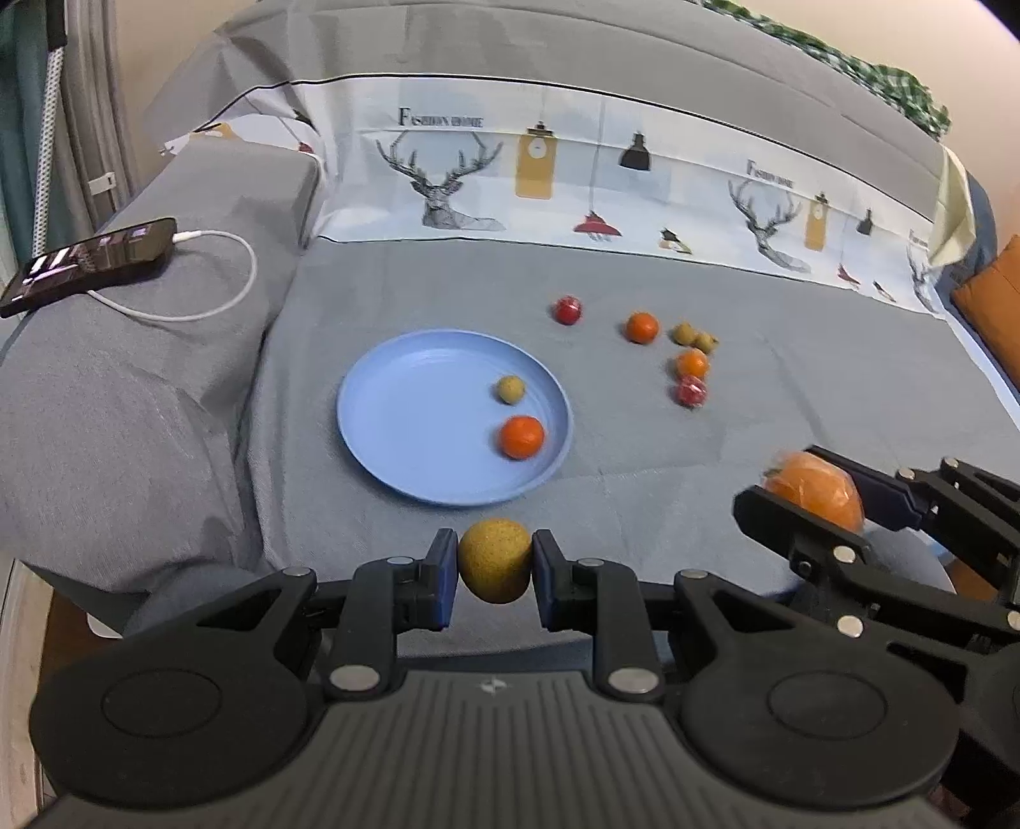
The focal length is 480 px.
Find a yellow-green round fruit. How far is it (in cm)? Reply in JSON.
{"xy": [494, 560], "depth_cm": 12.7}
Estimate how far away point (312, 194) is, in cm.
50.8
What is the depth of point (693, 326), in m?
0.57
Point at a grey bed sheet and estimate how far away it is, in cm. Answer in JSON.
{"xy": [637, 268], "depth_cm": 64.8}
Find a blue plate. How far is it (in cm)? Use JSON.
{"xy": [415, 408], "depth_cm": 41.4}
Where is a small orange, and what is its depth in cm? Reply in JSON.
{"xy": [521, 437], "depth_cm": 38.6}
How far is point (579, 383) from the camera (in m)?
0.48
